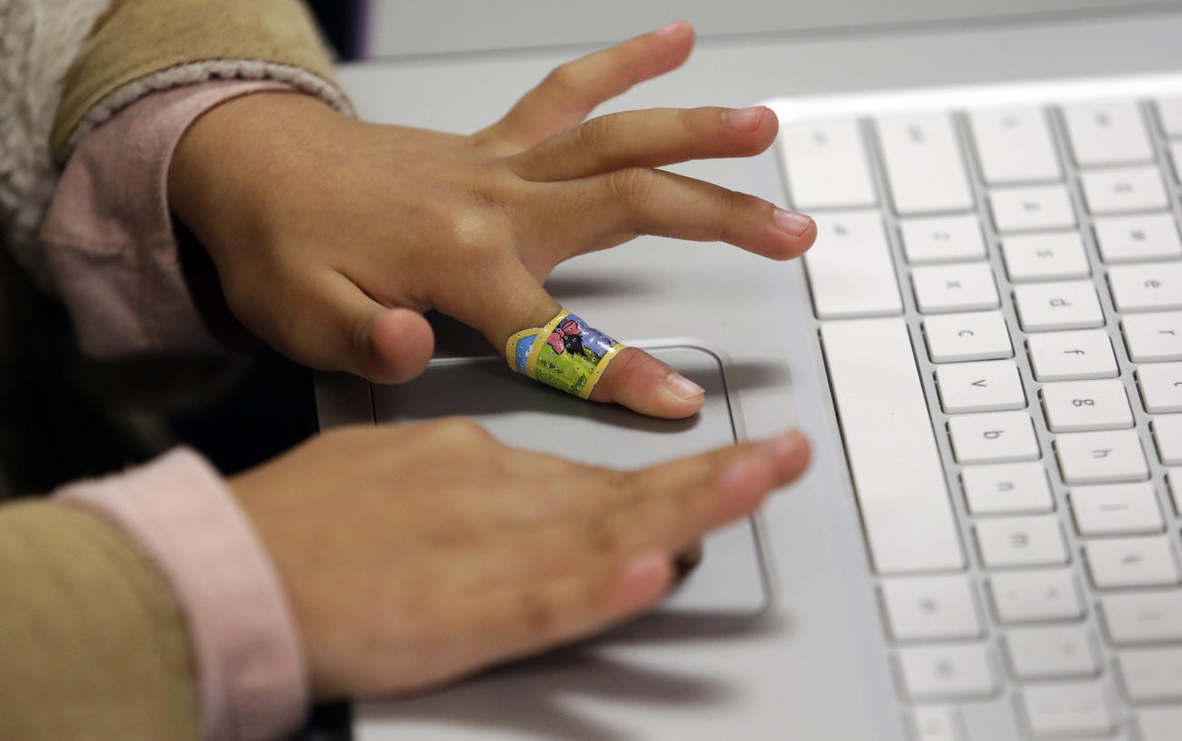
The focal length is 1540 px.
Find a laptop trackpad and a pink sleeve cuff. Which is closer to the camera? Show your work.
Laptop trackpad: pixel (614, 448), depth ≈ 26.2 cm
Pink sleeve cuff: pixel (129, 227), depth ≈ 29.7 cm
Compare the depths: 26.2 < 29.7
Answer: laptop trackpad
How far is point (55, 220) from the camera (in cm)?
29.7
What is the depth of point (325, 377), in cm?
27.5
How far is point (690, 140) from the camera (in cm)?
27.6
